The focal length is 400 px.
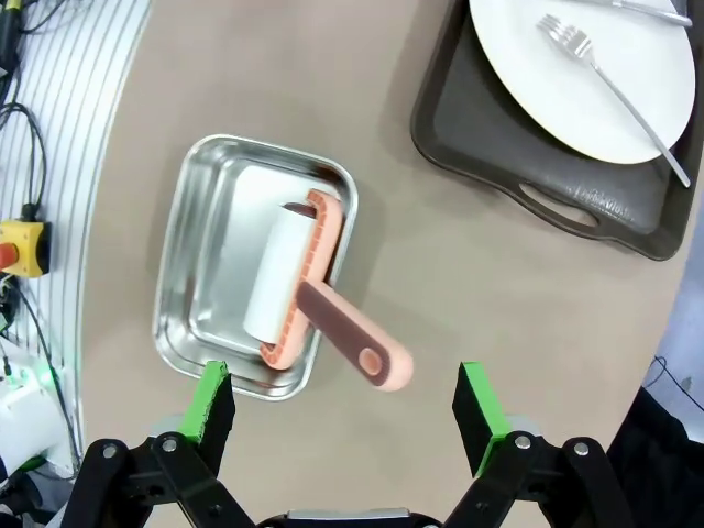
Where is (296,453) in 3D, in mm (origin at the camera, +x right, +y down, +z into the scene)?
(-56, 179, 361)

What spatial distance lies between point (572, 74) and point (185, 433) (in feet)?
1.201

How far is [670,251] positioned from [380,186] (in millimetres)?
280

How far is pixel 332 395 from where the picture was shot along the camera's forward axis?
0.348 metres

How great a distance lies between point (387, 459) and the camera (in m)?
0.360

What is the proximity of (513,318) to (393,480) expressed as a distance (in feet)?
0.657

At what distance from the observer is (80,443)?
1.760ft

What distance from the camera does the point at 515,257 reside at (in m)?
0.323

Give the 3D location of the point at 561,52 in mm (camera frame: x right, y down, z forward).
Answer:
(181, -191, 277)

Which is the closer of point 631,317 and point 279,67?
point 279,67

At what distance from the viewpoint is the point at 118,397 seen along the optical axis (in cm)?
35.6

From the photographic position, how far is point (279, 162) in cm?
30.5

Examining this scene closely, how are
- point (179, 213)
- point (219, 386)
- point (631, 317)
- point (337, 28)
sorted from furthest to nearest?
point (631, 317), point (337, 28), point (179, 213), point (219, 386)

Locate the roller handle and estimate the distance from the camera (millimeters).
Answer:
(352,336), 209 millimeters

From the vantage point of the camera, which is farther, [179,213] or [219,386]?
[179,213]

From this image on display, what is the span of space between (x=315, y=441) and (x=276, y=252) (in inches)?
7.61

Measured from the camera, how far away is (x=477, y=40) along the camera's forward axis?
0.938 ft

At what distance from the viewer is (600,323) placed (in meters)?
0.332
